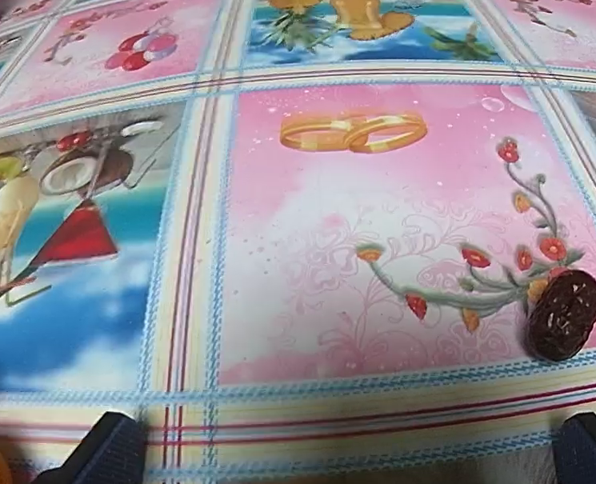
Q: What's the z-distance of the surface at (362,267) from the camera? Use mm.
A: ~142 mm
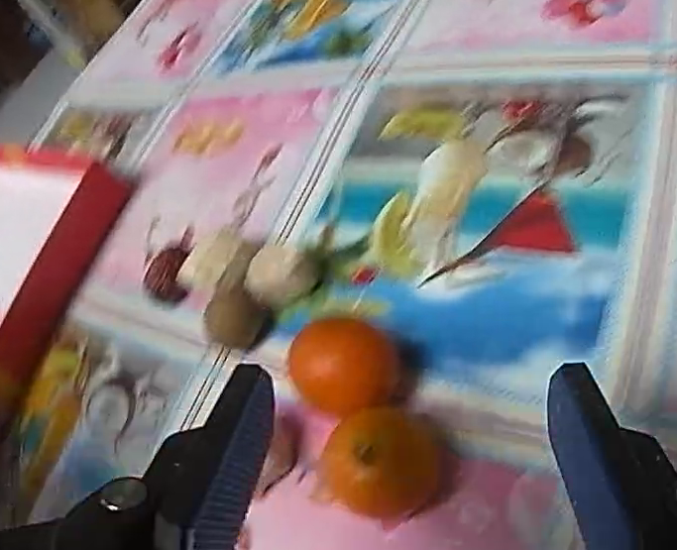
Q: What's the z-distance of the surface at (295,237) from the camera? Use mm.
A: ~252 mm
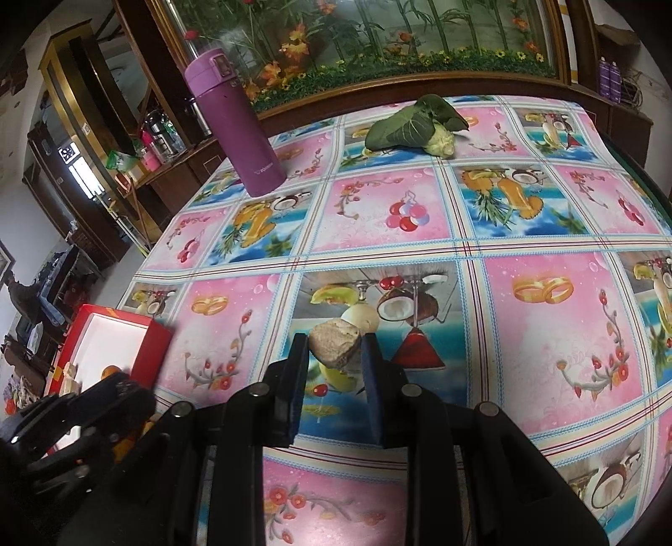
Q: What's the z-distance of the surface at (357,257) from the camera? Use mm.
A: ~215 mm
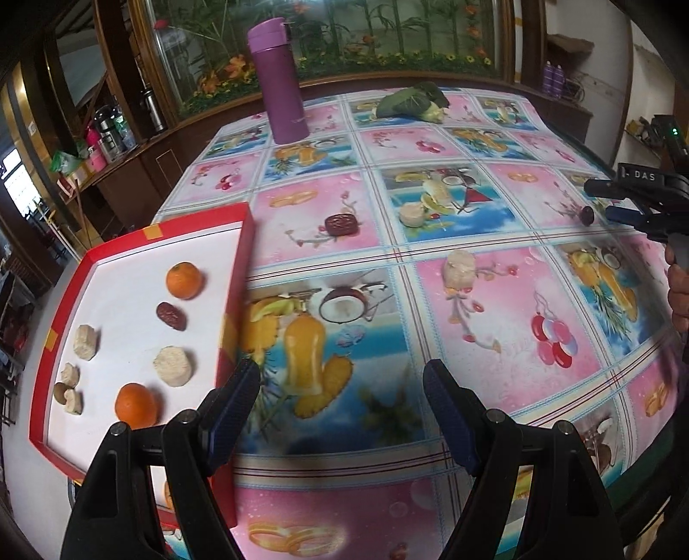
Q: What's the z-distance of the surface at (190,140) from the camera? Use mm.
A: ~1077 mm
